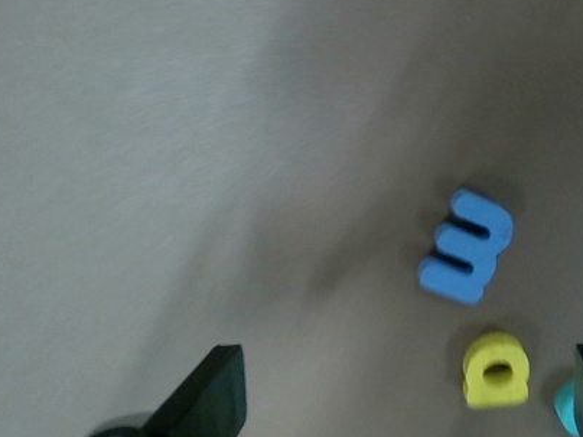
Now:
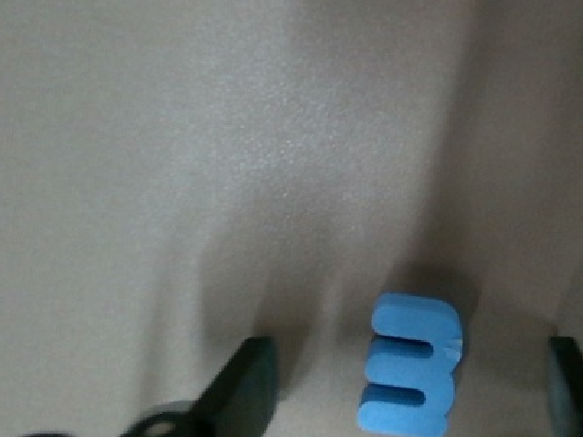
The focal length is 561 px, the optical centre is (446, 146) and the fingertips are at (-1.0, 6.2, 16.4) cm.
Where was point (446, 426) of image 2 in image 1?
[481, 294]
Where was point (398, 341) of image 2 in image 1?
[464, 225]
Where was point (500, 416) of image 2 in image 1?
[514, 299]
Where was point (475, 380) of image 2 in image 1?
[506, 267]
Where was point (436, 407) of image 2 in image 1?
[479, 279]
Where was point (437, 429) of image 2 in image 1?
[475, 295]
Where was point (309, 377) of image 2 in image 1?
[386, 243]
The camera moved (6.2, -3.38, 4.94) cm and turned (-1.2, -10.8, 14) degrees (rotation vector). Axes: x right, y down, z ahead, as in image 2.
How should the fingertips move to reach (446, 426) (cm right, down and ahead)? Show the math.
In image 1: (481, 294)
Lens distortion: small
Corrected for the turn = (481, 294) rotated by (1.2, 10.8, -14) degrees = (623, 260)
Shift in x = 623 - 446 = 177 px
Pixels from centre = 623 - 446 = 177 px
Depth = (focal length × move right - pixels from centre × move ahead) / shift = (561 × 6.2 - 177 × 4.94) / 177 = (3478.2 - 874.38) / 177 = 2603.82 / 177 = 14.7 cm
Right of the camera = (x - centre x) × depth / focal length = (446 - 446) × 14.7 / 561 = 0.0 cm
Down from the camera = (y - centre y) × depth / focal length = (426 - 146) × 14.7 / 561 = 7.3 cm
Offset = (right, down, depth) - fingertips = (0.0, 7.3, 14.7) - (-1.0, 6.2, 16.4) = (1.0, 1.1, -1.7) cm
Between the fingers? maybe
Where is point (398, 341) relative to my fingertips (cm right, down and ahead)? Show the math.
In image 1: (464, 225)
Lens distortion: small
Corrected for the turn = (464, 225) rotated by (1.2, 10.8, -14) degrees = (588, 195)
Shift in x = 588 - 398 = 190 px
Pixels from centre = 588 - 446 = 142 px
Depth = (focal length × move right - pixels from centre × move ahead) / shift = (561 × 6.2 - 142 × 4.94) / 190 = (3478.2 - 701.48) / 190 = 2776.72 / 190 = 14.6 cm
Right of the camera = (x - centre x) × depth / focal length = (398 - 446) × 14.6 / 561 = -1.2 cm
Down from the camera = (y - centre y) × depth / focal length = (341 - 146) × 14.6 / 561 = 5.1 cm
Offset = (right, down, depth) - fingertips = (-1.2, 5.1, 14.6) - (-1.0, 6.2, 16.4) = (-0.2, -1.1, -1.8) cm
Between the fingers? maybe
